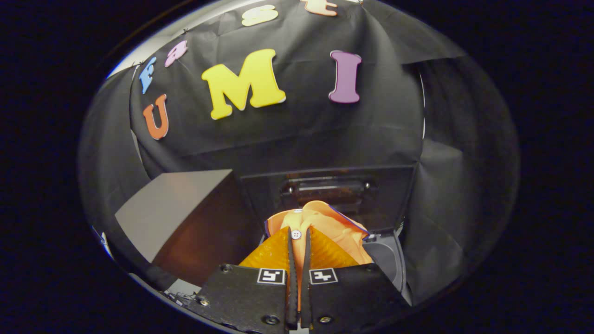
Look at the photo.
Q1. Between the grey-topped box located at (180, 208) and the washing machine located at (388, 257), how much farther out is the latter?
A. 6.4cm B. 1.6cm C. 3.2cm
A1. A.

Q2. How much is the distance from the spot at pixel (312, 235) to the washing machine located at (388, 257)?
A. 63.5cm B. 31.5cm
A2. B.

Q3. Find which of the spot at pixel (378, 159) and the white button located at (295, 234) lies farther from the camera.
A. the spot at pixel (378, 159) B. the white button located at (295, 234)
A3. A.

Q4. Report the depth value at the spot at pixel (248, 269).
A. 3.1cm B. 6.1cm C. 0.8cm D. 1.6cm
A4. B.

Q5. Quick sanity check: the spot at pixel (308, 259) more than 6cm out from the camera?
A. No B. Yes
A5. B.

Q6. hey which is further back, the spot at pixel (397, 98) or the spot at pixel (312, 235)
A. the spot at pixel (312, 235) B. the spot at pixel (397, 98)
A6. B.

